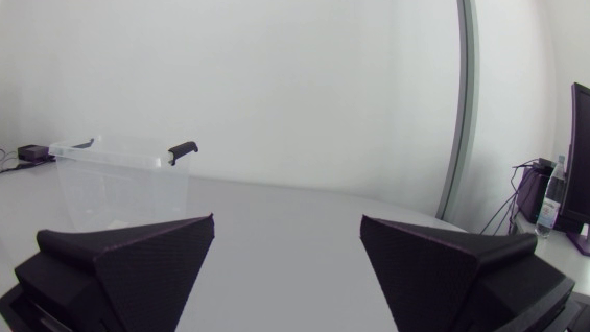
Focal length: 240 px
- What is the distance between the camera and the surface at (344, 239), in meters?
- Approximately 0.492 m.
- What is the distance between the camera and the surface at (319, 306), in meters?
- Approximately 0.289 m.
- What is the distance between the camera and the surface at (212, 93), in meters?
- Approximately 0.736 m.
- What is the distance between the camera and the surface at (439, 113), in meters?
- Approximately 0.805 m.
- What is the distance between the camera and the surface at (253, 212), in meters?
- Approximately 0.579 m.
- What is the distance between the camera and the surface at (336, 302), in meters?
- Approximately 0.300 m.
